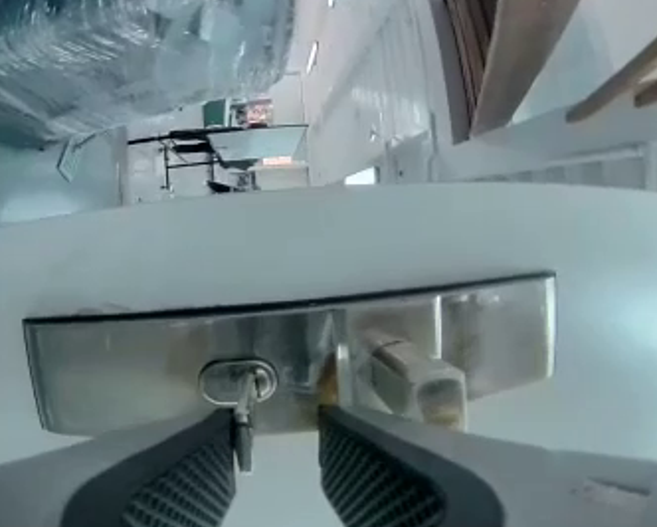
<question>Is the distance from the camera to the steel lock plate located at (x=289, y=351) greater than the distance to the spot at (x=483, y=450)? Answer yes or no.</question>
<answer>yes</answer>
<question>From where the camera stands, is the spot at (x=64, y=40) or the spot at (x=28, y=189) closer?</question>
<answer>the spot at (x=64, y=40)</answer>
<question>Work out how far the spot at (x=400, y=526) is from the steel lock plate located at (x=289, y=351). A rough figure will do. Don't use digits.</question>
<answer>seven centimetres</answer>
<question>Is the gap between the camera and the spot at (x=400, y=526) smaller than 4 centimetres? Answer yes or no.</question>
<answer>no</answer>
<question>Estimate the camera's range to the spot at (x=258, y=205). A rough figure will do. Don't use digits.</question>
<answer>twelve centimetres</answer>
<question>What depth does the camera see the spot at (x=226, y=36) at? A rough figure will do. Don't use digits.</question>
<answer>fifty-three centimetres</answer>
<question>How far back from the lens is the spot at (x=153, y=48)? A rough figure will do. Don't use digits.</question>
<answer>forty-nine centimetres</answer>
